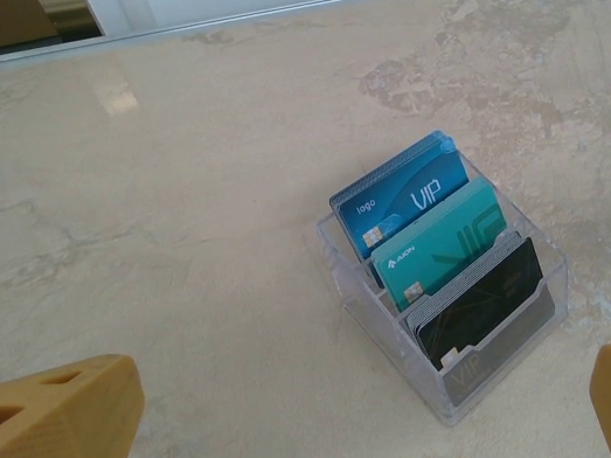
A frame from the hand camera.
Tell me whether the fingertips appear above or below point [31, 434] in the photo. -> above
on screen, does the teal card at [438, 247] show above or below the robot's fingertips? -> above
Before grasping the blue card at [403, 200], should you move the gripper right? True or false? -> true
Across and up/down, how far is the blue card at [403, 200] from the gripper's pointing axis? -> right 2.4 cm, down 4.2 cm
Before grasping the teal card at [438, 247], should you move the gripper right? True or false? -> true
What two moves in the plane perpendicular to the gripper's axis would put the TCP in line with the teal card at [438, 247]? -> right 4.3 cm, down 6.1 cm
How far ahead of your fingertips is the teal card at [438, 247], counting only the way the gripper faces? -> approximately 14.7 cm
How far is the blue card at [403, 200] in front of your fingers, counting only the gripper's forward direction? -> approximately 16.7 cm
